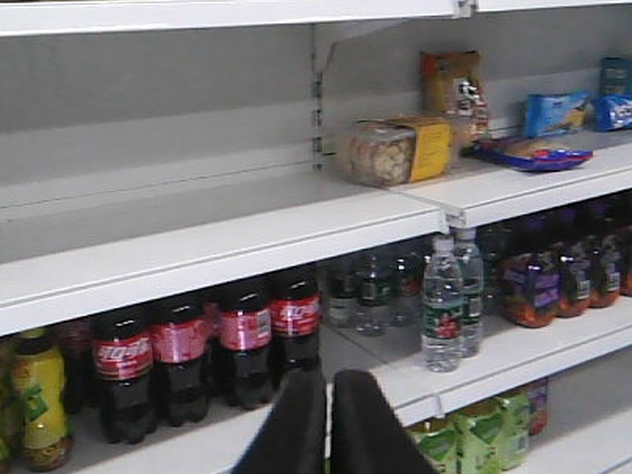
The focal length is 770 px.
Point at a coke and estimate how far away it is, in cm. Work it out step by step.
Location: (119, 333)
Edge pixels: (97, 378), (151, 373)
Span in pixels = √((151 − 97)² + (378 − 373)²) = 54 px
True span ≈ 7.1 cm
Distance = focal length × true span / span in pixels = 770 × 7.1 / 54 = 101.2 cm
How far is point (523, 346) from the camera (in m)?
1.337
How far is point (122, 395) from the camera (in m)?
1.042
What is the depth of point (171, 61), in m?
1.176
